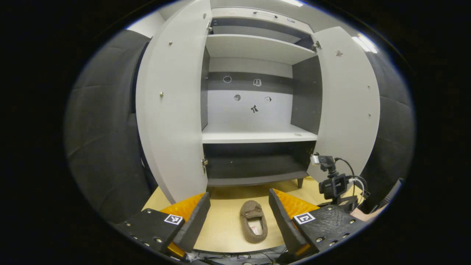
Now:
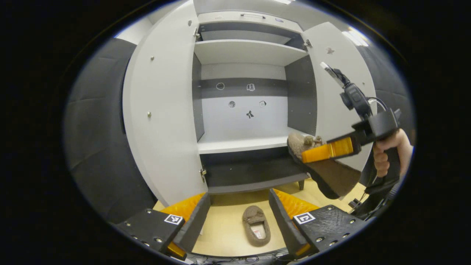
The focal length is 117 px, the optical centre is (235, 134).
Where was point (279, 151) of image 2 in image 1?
[280, 147]
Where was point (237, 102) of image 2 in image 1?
[242, 95]
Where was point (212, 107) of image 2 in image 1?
[218, 99]
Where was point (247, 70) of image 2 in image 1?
[255, 65]
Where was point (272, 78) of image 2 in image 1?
[278, 76]
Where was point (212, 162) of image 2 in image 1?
[213, 153]
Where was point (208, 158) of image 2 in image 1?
[211, 149]
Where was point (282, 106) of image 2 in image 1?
[287, 103]
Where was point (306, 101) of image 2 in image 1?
[311, 100]
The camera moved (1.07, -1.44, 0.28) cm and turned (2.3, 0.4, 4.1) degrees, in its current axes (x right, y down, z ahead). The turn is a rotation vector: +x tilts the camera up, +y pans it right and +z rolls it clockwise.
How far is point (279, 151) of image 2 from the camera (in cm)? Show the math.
Match in image 1: (280, 147)
Lens distortion: small
With the camera's turn undone = (280, 147) rotated by (-2.3, -0.4, -4.1) degrees = (280, 148)
Shift in y = 148 - 151 = -3 px, too small to triangulate
Depth ≈ 62.9 cm
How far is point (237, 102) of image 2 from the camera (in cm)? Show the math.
Match in image 1: (242, 95)
Lens distortion: too large to triangulate
Depth ≈ 53.9 cm
